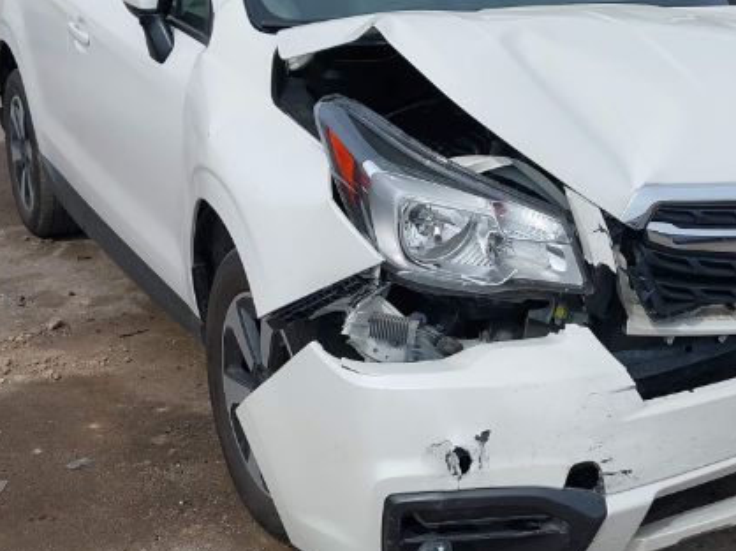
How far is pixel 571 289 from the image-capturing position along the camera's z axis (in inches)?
103

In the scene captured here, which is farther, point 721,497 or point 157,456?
point 157,456

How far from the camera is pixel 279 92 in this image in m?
3.16

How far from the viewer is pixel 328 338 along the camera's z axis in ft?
8.99

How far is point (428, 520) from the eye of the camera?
254cm

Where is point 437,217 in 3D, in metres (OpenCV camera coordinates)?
(0.14, -0.12, 2.65)

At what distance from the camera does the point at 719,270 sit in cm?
267

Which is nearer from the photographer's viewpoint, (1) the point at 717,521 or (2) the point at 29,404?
(1) the point at 717,521

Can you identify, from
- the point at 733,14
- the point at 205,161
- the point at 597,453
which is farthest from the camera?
the point at 733,14

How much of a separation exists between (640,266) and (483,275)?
0.33 m

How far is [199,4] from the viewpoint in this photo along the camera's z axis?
3.66 meters

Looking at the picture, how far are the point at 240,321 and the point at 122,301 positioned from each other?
2100 mm

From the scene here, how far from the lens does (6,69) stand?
19.3 ft

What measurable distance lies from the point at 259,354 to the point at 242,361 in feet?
0.58

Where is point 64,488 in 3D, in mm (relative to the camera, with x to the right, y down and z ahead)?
(-863, 607, 3757)

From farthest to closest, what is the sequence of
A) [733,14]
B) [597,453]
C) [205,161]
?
[733,14] → [205,161] → [597,453]

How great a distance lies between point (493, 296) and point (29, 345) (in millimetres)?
2688

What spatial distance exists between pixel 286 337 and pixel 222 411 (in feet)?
2.13

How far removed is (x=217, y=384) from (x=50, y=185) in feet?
7.59

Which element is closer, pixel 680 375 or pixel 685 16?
pixel 680 375

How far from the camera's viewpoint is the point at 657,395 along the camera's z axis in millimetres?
2617

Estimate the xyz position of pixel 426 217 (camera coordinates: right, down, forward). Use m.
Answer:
(0.12, -0.12, 2.65)

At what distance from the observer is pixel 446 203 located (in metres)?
2.64
